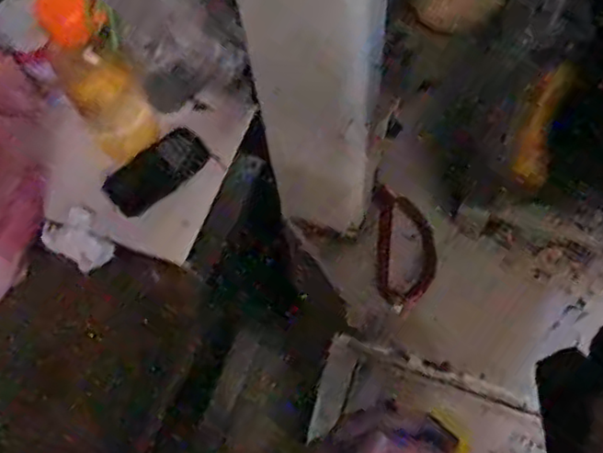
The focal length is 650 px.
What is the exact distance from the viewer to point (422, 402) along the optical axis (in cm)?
50.1

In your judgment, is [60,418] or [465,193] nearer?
[465,193]

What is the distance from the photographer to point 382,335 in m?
0.52

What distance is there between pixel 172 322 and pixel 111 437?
0.415 feet

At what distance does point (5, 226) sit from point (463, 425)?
474mm

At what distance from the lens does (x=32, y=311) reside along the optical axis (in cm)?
67.8

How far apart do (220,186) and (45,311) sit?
22.2cm

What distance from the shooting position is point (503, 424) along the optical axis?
471 mm

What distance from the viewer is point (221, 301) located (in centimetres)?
68.5

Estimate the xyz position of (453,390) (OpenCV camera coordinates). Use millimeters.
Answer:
(116, 125, 495)

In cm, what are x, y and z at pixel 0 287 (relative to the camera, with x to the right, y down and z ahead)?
(-31.1, 6.3, 67.9)

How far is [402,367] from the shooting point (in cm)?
50.9

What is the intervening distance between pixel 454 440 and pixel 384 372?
0.235ft

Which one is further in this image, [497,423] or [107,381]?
[107,381]

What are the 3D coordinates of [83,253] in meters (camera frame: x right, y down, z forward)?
(-0.229, 0.028, 0.688)

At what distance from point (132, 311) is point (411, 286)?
31.4cm

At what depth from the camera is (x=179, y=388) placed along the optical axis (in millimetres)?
668

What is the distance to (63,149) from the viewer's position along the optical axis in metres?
0.69

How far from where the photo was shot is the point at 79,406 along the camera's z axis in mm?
664

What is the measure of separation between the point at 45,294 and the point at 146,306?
10.4 centimetres
